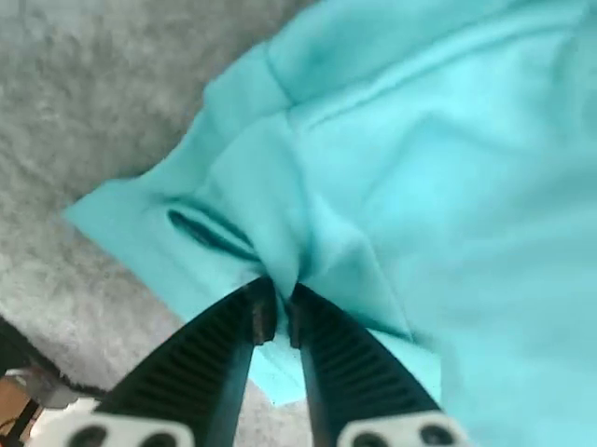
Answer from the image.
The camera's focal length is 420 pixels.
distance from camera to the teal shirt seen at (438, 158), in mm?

~98 mm.

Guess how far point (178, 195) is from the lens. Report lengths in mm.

~116 mm.

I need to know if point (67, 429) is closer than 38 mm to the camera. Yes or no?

No.

